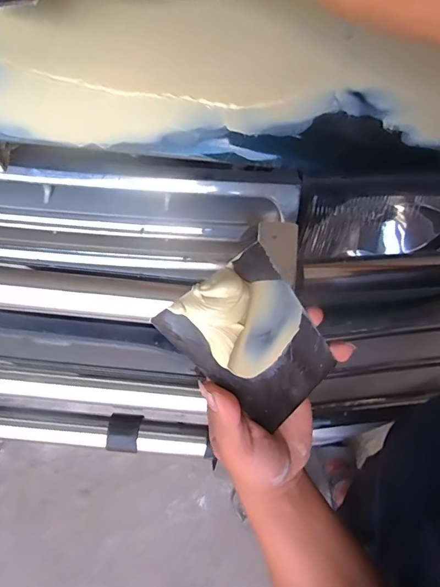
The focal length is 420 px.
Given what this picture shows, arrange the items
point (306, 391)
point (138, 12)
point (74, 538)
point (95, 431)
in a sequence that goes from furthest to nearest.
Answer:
point (74, 538) → point (95, 431) → point (138, 12) → point (306, 391)

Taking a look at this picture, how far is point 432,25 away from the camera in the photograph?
26.2 cm

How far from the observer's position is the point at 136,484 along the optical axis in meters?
1.250

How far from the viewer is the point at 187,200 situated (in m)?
0.482

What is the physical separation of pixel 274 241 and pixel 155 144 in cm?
13.8

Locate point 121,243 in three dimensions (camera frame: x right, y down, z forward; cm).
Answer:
(-12.0, -6.1, 50.7)

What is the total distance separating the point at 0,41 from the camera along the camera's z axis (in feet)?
1.168

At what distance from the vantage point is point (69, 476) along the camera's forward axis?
127.1cm

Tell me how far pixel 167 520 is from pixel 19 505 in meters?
0.436

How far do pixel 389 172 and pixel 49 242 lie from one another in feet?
1.293

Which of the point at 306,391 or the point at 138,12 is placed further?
the point at 138,12

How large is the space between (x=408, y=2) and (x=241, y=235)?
283mm

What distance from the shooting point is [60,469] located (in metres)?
1.276

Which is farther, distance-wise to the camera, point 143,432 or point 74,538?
point 74,538

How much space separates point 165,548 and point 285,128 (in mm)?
1228

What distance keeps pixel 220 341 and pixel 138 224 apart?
0.981 feet

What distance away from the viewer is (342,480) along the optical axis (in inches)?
48.73

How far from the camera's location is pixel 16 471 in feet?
4.125

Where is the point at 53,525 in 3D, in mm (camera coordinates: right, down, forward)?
(-481, 670, 1201)

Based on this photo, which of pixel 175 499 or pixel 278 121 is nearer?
pixel 278 121

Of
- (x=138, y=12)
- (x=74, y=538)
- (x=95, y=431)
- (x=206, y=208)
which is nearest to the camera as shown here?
(x=138, y=12)

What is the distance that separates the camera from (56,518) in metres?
1.211

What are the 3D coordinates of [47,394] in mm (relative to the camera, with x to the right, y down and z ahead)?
(-218, 127, 524)
